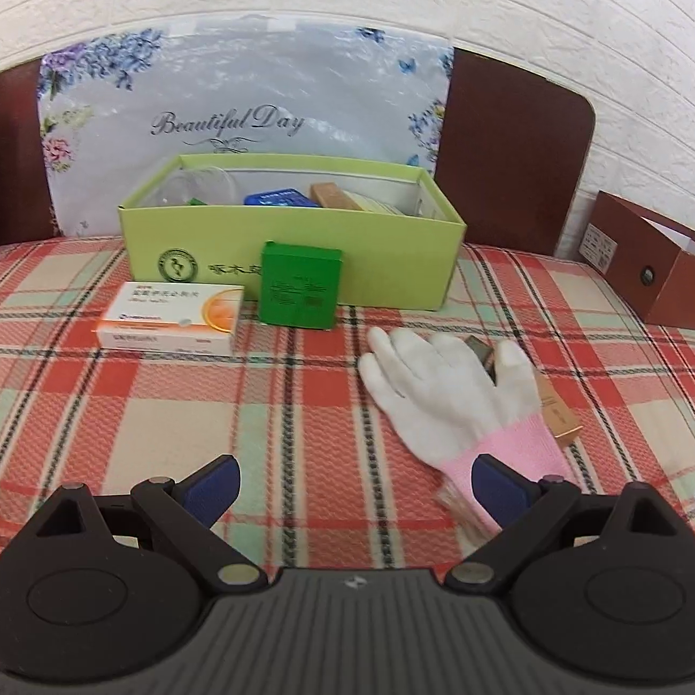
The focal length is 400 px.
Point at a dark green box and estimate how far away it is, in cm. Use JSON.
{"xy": [299, 276], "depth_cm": 28.5}
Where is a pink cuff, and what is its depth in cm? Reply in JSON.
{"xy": [525, 445], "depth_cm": 21.8}
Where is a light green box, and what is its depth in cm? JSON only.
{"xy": [397, 259], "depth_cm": 30.8}
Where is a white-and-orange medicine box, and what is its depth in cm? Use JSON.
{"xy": [151, 317], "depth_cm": 27.0}
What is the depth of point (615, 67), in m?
0.334
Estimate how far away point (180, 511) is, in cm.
8.0
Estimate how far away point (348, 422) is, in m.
0.251
